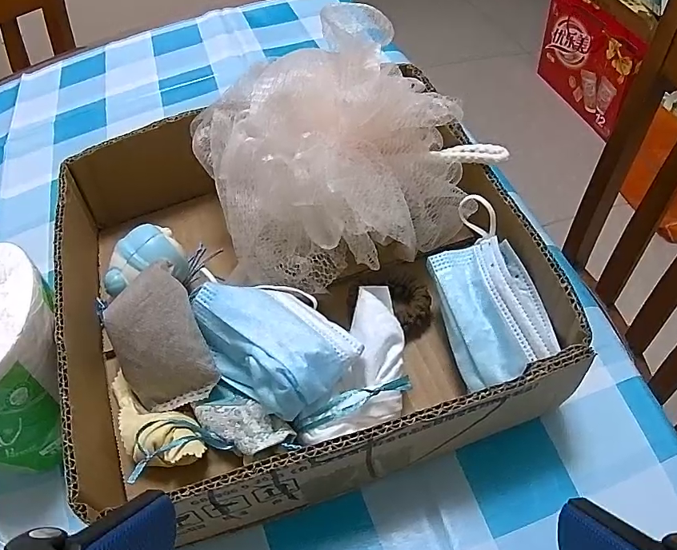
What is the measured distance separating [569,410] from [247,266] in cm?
19.7

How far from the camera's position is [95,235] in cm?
39.8

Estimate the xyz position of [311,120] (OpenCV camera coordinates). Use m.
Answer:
(-0.014, -0.080, 0.300)

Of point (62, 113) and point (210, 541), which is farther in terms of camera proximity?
point (62, 113)

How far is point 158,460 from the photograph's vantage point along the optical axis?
27.7 cm

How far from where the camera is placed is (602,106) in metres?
1.57

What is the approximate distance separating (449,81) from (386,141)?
1.65 metres

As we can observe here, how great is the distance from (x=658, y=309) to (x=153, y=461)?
0.62 m

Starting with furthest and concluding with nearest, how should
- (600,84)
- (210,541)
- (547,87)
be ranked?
(547,87) → (600,84) → (210,541)

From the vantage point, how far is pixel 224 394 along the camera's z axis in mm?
301

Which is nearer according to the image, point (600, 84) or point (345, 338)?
point (345, 338)

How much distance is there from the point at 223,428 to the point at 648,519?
9.04 inches

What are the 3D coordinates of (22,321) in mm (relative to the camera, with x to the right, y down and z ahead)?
(-151, 18, 257)

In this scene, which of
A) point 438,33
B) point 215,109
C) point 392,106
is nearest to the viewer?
point 392,106

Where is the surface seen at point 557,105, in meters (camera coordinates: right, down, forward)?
(0.674, -0.553, 1.739)

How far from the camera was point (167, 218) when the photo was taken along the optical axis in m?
0.41

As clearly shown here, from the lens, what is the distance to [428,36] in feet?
6.65

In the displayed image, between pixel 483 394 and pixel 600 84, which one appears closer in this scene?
pixel 483 394

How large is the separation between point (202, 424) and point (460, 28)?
2.11 m

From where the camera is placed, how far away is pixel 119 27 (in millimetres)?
1960

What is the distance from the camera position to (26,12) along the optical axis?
0.81 m

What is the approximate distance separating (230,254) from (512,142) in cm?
140.9

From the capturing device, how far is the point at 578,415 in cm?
31.0
